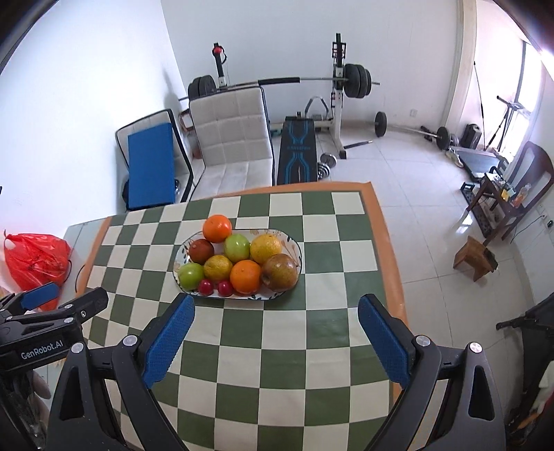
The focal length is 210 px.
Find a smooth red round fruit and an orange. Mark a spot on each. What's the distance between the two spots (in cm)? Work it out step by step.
Smooth red round fruit: pixel (206, 287), depth ≈ 38.6 cm
Orange: pixel (247, 271), depth ≈ 38.1 cm
Offset in the image plane ≈ 8.6 cm
Depth offset = 38.6 - 38.1 = 0.5 cm
Distance = √(offset in the image plane² + depth offset²) = √(8.6² + 0.5²) = 8.6 cm
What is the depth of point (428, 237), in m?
1.240
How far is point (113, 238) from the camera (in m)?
0.546
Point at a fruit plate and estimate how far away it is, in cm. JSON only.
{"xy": [291, 248], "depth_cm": 44.2}
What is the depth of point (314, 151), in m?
1.578
